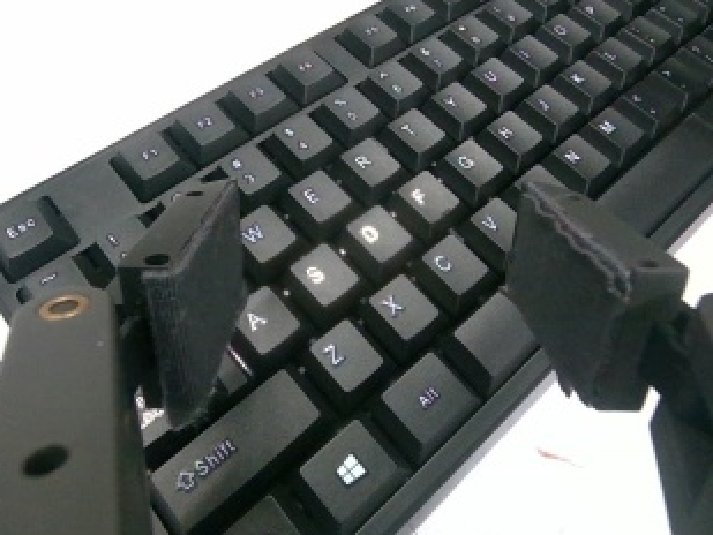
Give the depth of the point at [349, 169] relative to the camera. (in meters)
Around 0.141 m
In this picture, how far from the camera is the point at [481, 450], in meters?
Around 0.128 m
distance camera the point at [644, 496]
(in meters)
Around 0.125 m
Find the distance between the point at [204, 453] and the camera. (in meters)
Around 0.105 m
